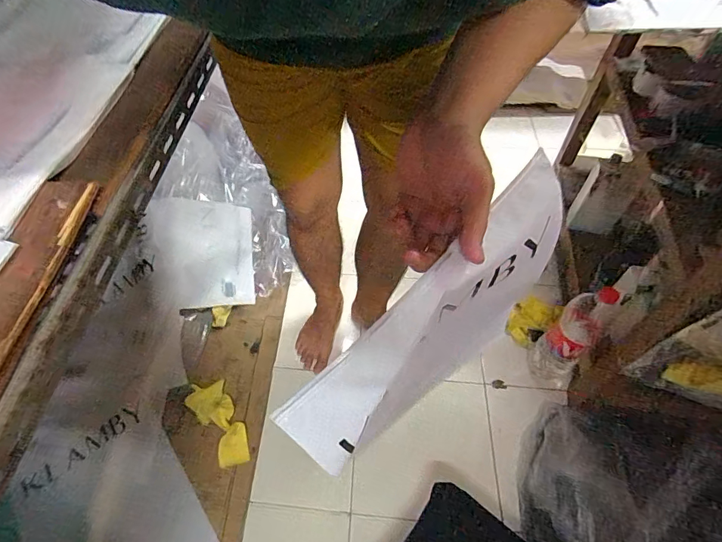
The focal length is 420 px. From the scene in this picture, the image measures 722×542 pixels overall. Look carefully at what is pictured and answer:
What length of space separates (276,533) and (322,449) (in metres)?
0.66

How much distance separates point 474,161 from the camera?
30.9 cm

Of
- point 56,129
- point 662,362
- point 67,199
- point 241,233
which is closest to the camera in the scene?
point 67,199

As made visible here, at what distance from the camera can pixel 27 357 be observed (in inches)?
12.26

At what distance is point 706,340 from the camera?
25.53 inches

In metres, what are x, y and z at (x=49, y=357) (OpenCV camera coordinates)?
(-0.262, 0.073, 0.324)

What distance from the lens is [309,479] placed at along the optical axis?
2.896 feet

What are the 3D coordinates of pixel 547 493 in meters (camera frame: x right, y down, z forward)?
(0.346, 0.421, 0.826)

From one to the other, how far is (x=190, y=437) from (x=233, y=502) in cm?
16.5

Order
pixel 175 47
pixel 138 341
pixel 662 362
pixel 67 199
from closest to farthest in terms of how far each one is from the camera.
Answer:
1. pixel 67 199
2. pixel 175 47
3. pixel 662 362
4. pixel 138 341

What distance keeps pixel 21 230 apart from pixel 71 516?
26.65 inches

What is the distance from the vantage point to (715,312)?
2.099 feet

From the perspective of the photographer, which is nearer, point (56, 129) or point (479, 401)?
point (56, 129)

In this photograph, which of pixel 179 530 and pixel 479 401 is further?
pixel 479 401

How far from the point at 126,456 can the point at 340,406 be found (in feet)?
2.51

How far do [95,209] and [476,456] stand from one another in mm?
863

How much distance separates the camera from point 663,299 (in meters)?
0.75

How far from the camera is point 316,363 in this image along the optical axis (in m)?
1.02

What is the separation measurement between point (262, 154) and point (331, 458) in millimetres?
491

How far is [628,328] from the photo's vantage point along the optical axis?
0.82m

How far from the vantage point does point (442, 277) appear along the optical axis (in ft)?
1.03

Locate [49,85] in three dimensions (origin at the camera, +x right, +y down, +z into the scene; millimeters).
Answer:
(-407, -241, 504)

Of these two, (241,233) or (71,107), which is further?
(241,233)
